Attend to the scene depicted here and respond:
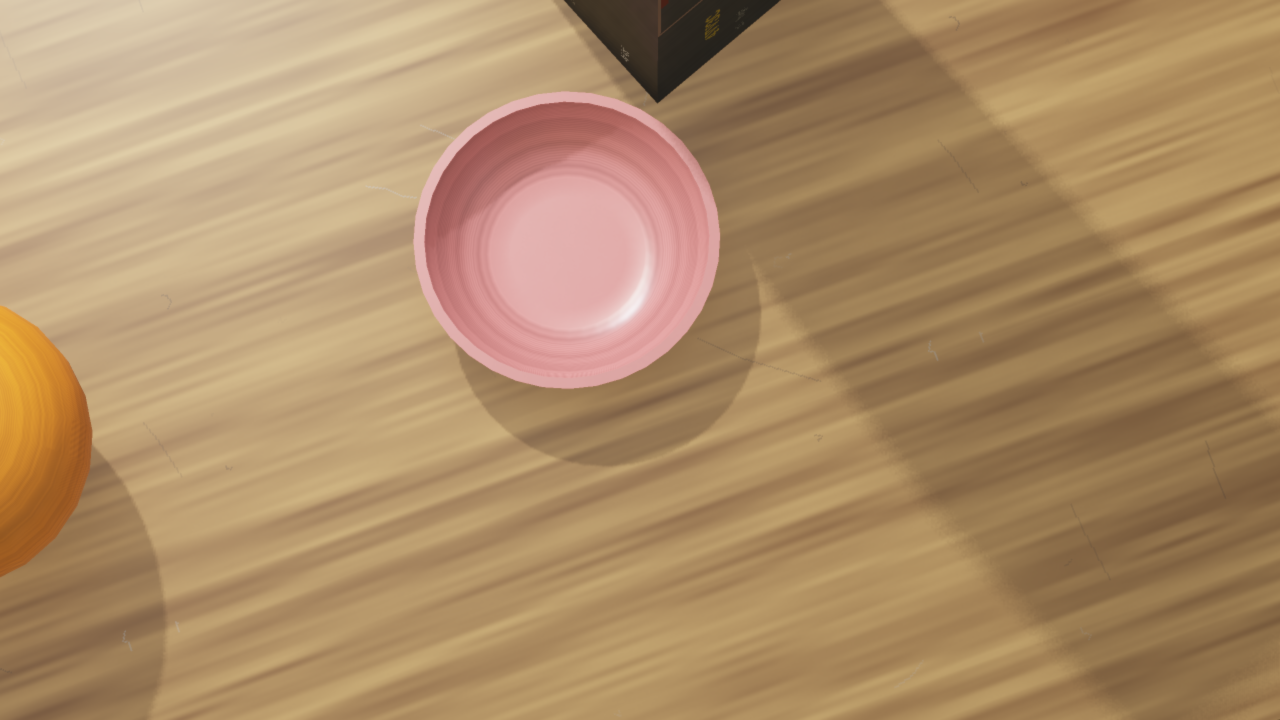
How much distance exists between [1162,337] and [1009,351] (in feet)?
0.144

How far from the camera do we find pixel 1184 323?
961 millimetres

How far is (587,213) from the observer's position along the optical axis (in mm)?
964

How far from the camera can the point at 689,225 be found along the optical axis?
0.955 metres

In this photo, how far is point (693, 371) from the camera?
3.144 feet

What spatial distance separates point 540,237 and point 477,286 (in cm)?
2.3

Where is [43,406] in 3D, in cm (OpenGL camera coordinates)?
(-15.8, -1.2, -89.5)

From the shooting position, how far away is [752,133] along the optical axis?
973mm

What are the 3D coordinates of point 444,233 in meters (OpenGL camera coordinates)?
(-0.055, 0.036, -0.954)

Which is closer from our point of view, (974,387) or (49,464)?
(49,464)

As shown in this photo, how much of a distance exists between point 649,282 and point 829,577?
0.098 m

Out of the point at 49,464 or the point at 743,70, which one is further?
the point at 743,70

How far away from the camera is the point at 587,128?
3.152 ft

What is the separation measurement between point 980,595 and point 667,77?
17.1cm

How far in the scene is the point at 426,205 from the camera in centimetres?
94.8

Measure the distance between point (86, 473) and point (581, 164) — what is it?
0.167 metres

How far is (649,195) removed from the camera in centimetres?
96.3

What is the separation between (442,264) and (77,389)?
0.359ft

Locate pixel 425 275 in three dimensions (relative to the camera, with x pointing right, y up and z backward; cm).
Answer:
(-6.0, 2.4, -94.3)

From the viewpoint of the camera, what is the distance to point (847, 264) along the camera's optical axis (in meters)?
0.965
